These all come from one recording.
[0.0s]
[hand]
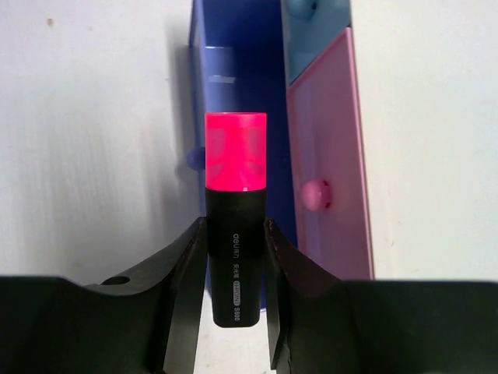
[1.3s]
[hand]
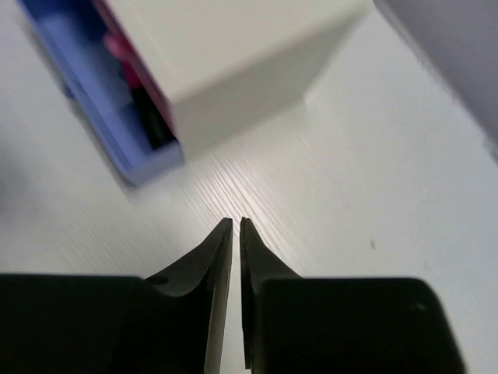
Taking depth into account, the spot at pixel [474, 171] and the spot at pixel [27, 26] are 58.5cm apart.
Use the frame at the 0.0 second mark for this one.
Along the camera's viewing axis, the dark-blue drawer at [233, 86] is 28.3cm out.
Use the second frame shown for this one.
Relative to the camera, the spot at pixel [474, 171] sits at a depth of 40.8cm.
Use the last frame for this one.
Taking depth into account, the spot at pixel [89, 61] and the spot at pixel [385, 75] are 37.6cm apart.
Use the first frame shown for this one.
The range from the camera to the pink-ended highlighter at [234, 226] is 13.1cm.
